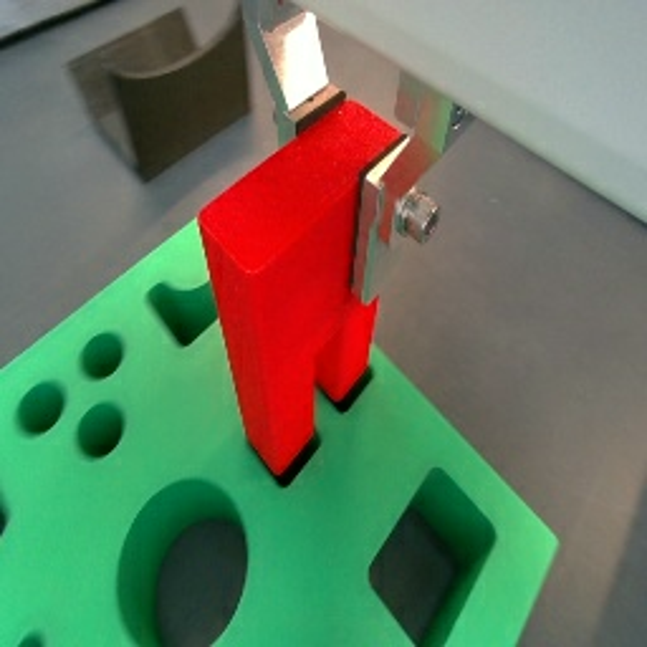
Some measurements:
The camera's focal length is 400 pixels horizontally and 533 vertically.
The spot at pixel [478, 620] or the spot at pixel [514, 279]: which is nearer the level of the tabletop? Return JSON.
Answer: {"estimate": "spot at pixel [514, 279]"}
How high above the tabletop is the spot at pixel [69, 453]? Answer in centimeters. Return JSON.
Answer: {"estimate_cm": 4.9}
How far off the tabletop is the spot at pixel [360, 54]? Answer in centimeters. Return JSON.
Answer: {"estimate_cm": 0.0}
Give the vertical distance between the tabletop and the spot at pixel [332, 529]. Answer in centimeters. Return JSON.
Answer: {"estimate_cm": 4.9}
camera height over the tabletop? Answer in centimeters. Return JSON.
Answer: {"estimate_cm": 22.3}
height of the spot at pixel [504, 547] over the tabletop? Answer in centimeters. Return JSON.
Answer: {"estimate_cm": 4.9}
